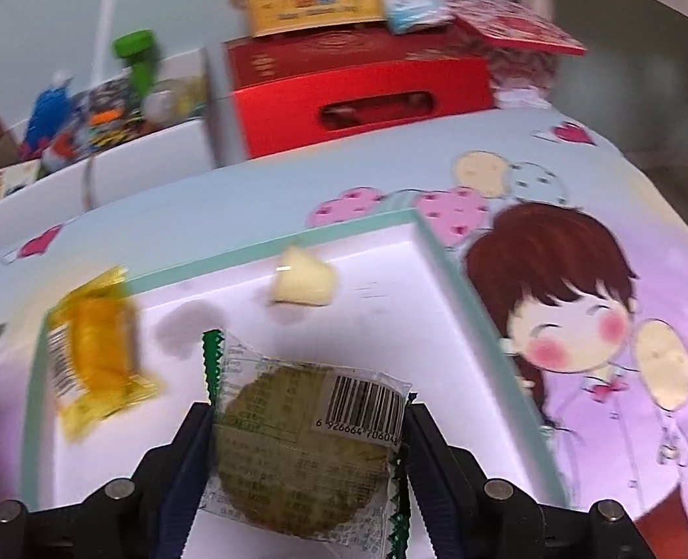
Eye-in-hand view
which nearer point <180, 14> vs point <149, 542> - point <149, 542>
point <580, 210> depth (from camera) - 30.0 cm
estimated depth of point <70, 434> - 19.8 cm
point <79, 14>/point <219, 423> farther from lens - point <79, 14>
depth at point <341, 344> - 25.2 cm
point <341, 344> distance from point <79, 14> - 68.7 cm
